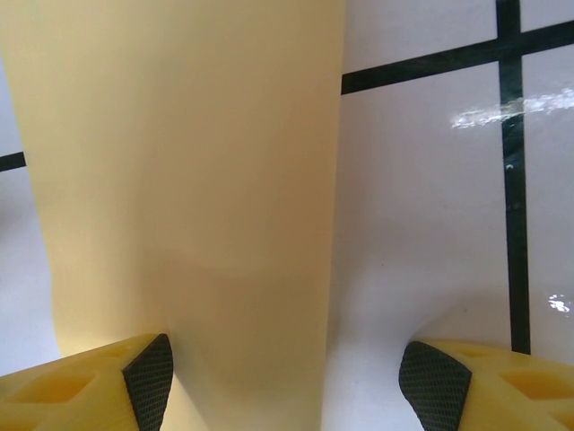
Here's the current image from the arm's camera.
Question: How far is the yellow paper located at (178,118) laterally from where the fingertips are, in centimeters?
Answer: Around 2.7 centimeters to the left.

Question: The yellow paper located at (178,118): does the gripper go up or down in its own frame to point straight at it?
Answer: Move up.

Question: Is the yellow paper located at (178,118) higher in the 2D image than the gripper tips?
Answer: Yes.

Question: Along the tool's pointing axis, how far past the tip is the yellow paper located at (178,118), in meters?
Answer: 0.015 meters more.

